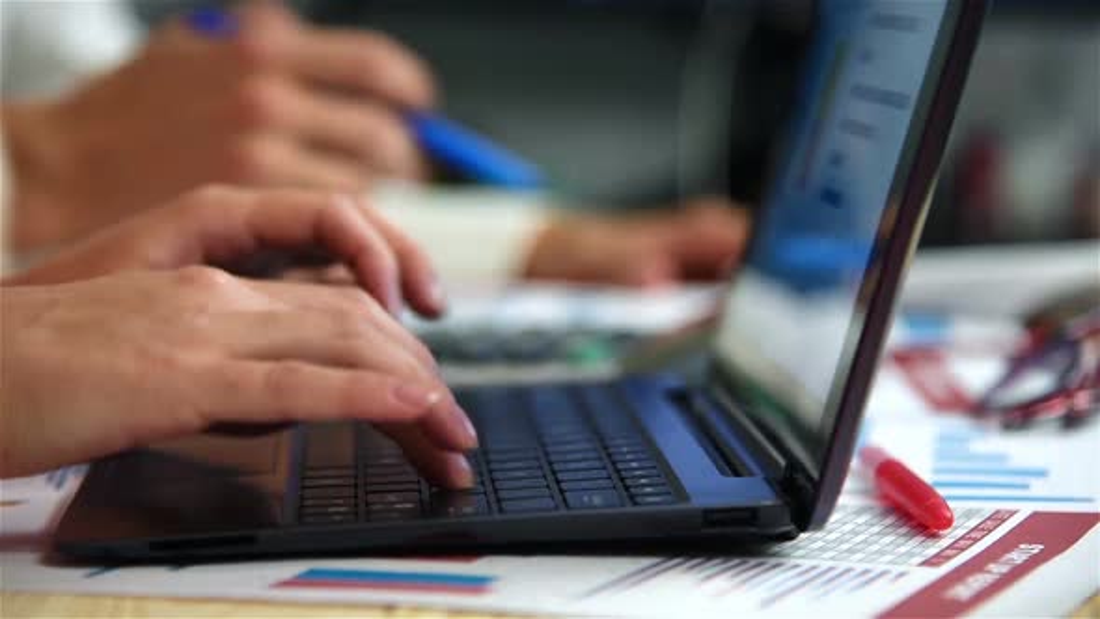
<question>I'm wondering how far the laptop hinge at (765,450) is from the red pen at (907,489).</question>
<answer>44mm</answer>
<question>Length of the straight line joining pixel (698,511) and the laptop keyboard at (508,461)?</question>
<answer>72mm</answer>
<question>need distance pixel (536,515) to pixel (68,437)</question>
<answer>132mm</answer>
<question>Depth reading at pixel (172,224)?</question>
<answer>613mm</answer>
